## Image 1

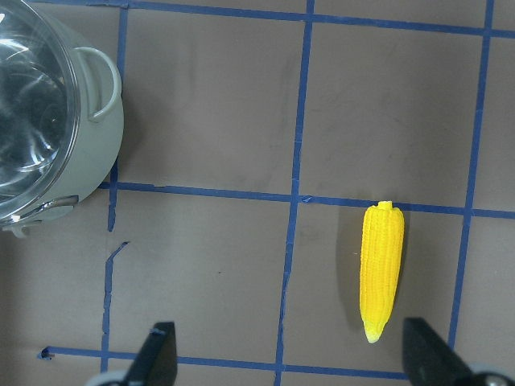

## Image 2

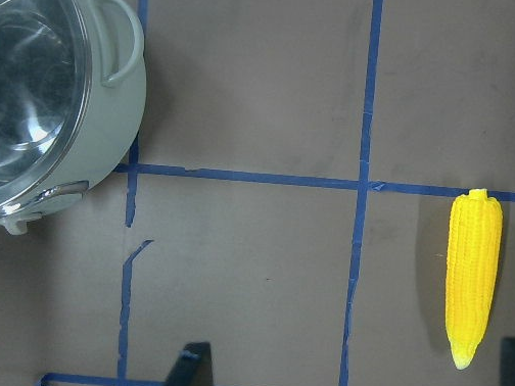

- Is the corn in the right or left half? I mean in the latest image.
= right
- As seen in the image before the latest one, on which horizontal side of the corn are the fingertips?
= left
